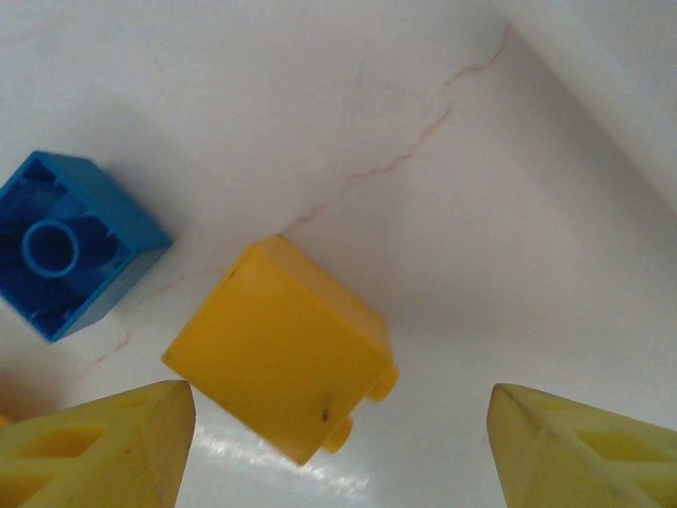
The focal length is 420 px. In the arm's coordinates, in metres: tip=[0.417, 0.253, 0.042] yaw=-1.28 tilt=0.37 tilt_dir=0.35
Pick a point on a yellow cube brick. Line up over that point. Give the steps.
Yellow cube brick: pixel (280, 360)
Spot straight below the gripper: (342, 402)
Offset right in the image ≈ -0.013 m
Offset up in the image ≈ 0.013 m
Image right, in the arm's axes = (cos(yaw), sin(yaw)) = (cos(-1.28), sin(-1.28)) = (0.287, -0.958)
Image up, in the arm's axes = (-sin(yaw), cos(yaw)) = (0.958, 0.287)
Move = offset right × image right + offset up × image up = -0.013 × (0.287, -0.958) + 0.013 × (0.958, 0.287) = (0.009, 0.016) m
Target = tip + move = (0.417, 0.253) + (0.009, 0.016) = (0.426, 0.269) m
Length of the move = √(0.009² + 0.016²) = 0.018 m
Already lined up (within 0.02 m)? 0.018 < 0.02, so yes
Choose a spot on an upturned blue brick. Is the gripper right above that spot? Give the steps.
Upturned blue brick: pixel (69, 243)
Spot straight below the gripper: (342, 402)
Offset right in the image ≈ -0.066 m
Offset up in the image ≈ 0.035 m
Image right, in the arm's axes = (cos(yaw), sin(yaw)) = (cos(-1.28), sin(-1.28)) = (0.287, -0.958)
Image up, in the arm's axes = (-sin(yaw), cos(yaw)) = (0.958, 0.287)
Move = offset right × image right + offset up × image up = -0.066 × (0.287, -0.958) + 0.035 × (0.958, 0.287) = (0.015, 0.073) m
Target = tip + move = (0.417, 0.253) + (0.015, 0.073) = (0.432, 0.326) m
Length of the move = √(0.015² + 0.073²) = 0.075 m
Lined up (within 0.02 m)? 0.075 ≥ 0.02, so no
